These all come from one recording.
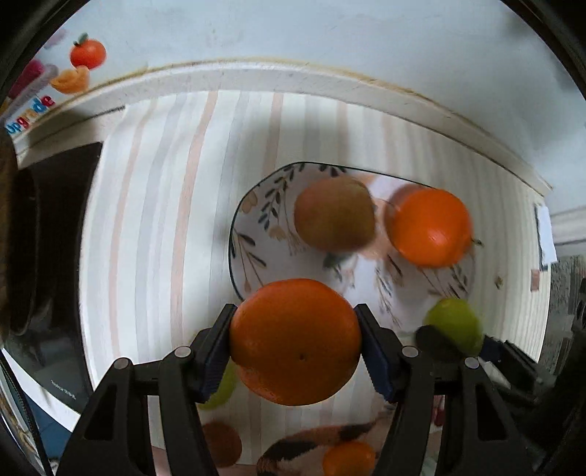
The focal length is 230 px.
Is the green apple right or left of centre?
right
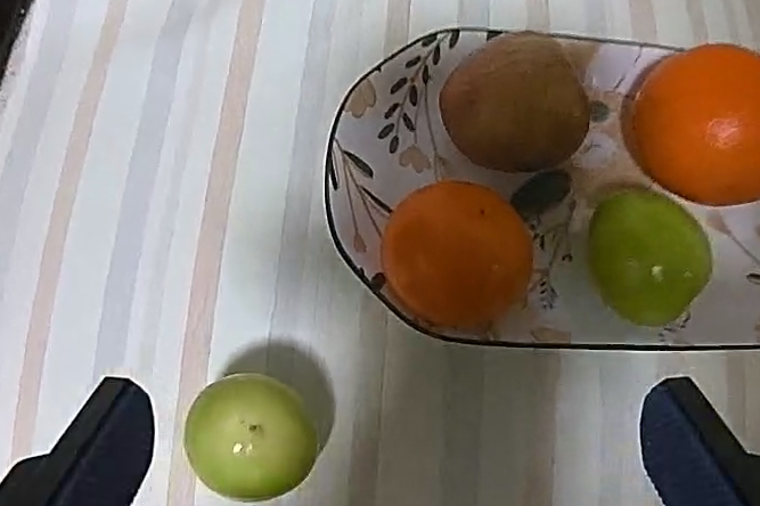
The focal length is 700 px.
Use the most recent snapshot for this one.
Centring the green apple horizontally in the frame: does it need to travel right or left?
right
